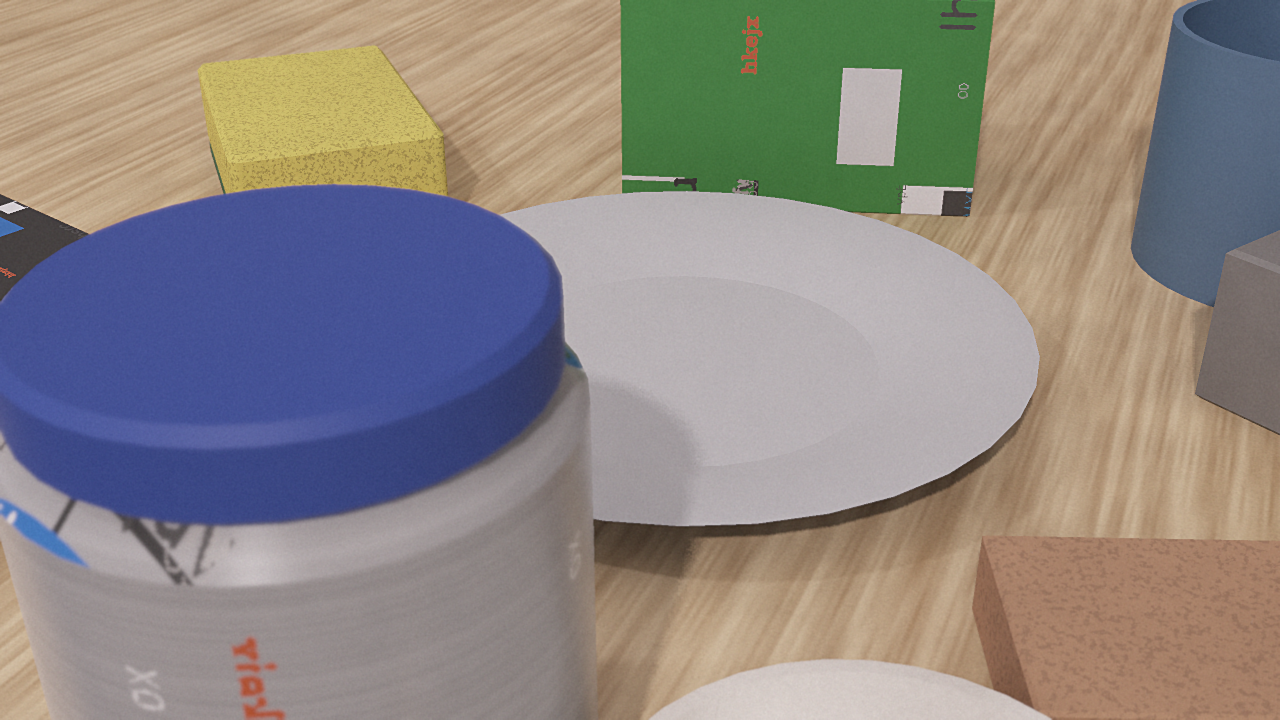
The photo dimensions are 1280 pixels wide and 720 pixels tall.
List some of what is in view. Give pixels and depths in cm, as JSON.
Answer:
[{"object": "sponge", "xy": [319, 123], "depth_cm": 47.9}]

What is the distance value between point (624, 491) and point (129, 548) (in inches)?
6.40

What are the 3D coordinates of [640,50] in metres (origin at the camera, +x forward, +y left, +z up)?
(0.481, 0.000, 0.107)

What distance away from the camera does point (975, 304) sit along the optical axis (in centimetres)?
40.7

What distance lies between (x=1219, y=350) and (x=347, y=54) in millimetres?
343

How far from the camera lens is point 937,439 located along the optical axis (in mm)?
344

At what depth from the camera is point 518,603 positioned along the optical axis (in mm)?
196

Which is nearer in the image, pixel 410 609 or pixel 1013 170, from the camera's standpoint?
pixel 410 609

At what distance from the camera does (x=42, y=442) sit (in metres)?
0.18

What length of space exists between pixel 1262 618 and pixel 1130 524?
0.06 metres

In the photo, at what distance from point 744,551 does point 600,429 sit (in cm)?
5.9

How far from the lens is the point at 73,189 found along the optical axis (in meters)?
0.52

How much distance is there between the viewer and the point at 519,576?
0.19 m

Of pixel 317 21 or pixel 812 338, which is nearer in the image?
pixel 812 338

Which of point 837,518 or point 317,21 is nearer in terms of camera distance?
point 837,518

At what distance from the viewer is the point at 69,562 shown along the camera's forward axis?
178mm

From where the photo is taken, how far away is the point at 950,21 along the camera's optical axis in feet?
1.53

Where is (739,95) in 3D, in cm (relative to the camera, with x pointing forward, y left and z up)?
(48.5, -3.5, 9.2)
